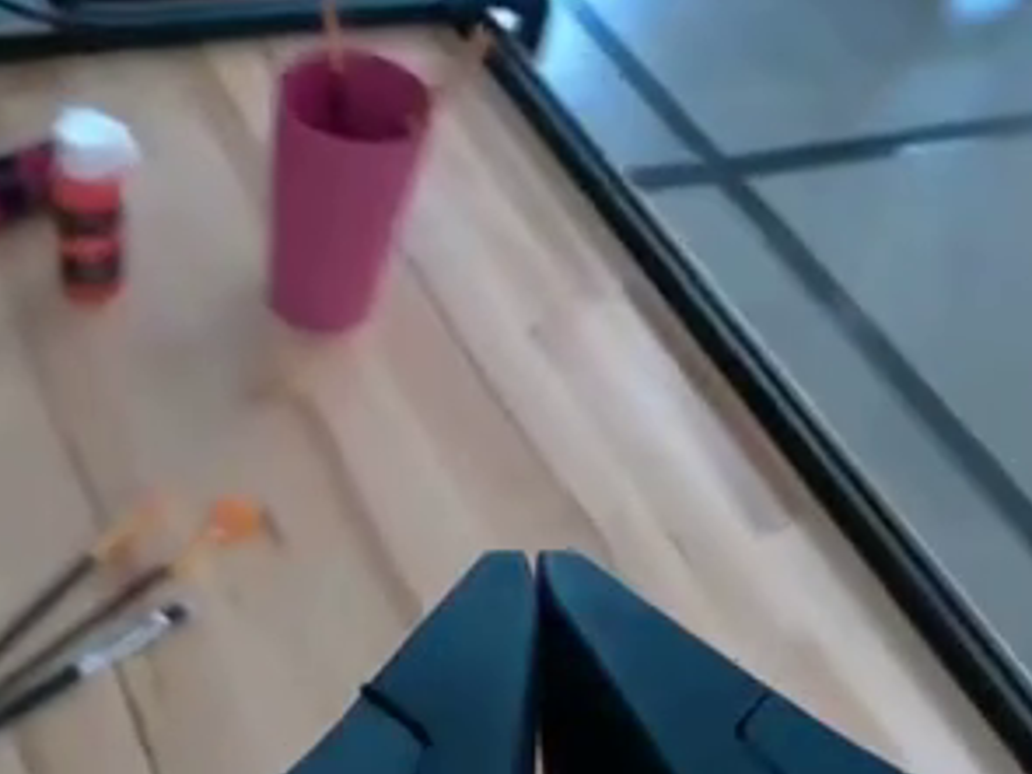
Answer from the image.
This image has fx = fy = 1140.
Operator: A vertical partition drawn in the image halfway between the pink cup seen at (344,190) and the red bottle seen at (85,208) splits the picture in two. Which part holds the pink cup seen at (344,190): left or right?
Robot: right
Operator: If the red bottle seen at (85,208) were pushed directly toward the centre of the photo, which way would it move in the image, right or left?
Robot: right
